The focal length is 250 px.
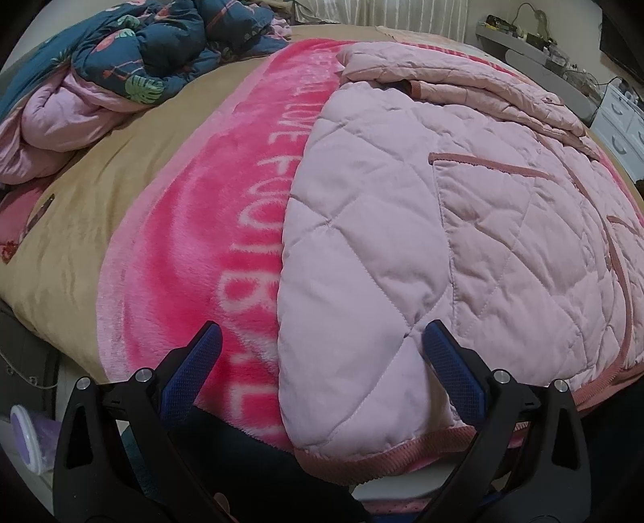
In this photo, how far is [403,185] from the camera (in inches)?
5.60

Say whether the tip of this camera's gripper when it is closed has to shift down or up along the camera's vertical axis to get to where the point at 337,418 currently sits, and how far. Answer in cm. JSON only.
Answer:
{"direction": "down", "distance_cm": 2.5}

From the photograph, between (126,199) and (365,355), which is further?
(126,199)

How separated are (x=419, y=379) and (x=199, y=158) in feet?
0.900

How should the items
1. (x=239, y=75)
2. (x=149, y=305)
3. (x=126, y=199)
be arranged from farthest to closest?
1. (x=239, y=75)
2. (x=126, y=199)
3. (x=149, y=305)

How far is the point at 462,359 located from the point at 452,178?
11.8cm

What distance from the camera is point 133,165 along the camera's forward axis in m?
0.281

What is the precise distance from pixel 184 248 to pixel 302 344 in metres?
0.119

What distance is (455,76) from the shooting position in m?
0.222

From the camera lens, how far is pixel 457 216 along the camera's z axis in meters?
0.128

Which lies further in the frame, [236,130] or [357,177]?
[236,130]

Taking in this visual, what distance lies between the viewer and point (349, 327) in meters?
0.099

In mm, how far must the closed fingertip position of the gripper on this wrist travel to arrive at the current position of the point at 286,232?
52

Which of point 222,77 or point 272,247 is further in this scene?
point 222,77

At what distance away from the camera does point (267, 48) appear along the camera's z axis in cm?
55.1

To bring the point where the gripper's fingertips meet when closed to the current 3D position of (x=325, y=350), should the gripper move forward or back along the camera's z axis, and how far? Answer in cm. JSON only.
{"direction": "back", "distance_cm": 3.7}

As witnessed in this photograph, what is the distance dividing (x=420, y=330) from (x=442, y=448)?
0.203 feet

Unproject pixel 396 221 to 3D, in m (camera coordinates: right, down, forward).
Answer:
(0.040, -0.018, 0.127)

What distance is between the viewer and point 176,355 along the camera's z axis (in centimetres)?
7.8

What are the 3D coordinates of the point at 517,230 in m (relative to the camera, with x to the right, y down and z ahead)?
(0.119, -0.015, 0.116)

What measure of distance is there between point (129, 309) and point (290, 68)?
53.3 centimetres

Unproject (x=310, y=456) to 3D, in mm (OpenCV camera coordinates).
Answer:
(-5, 83, 77)

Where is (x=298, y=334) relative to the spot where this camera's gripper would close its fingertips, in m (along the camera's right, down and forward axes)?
(-0.009, -0.002, -0.031)

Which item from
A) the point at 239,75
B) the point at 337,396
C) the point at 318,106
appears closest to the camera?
the point at 337,396

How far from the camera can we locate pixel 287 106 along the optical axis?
0.955 ft

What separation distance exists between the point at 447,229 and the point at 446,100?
0.773 ft

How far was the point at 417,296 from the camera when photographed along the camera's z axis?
0.109m
